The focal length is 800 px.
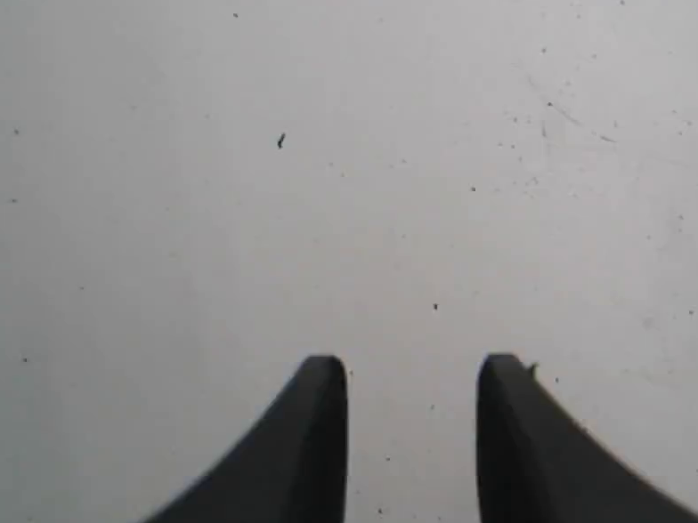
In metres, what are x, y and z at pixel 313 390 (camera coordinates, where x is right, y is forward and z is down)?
(-0.004, 0.105, 0.016)

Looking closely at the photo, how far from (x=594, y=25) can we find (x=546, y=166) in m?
0.041

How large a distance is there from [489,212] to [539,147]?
2.3cm

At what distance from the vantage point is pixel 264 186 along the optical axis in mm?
218

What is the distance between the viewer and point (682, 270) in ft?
0.770

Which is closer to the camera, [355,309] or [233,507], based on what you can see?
[233,507]

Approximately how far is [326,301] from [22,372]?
0.269 ft

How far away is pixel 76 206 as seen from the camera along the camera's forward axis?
0.704 ft

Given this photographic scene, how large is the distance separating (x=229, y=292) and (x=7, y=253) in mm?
57

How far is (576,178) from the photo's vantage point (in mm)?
226

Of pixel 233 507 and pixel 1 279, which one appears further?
pixel 1 279

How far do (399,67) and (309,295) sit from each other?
6.8 cm

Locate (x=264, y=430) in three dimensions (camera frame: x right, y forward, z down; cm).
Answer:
(-1.0, 9.4, 1.9)

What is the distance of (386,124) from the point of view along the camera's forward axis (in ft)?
0.714

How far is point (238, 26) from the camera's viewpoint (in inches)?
8.22

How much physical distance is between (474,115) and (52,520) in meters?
0.161

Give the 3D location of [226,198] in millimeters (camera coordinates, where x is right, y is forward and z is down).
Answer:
(-33, 218, -17)

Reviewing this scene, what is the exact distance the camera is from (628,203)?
229 mm

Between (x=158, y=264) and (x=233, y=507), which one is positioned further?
(x=158, y=264)

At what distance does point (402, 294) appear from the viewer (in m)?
0.228

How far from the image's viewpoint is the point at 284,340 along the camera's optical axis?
0.746 feet
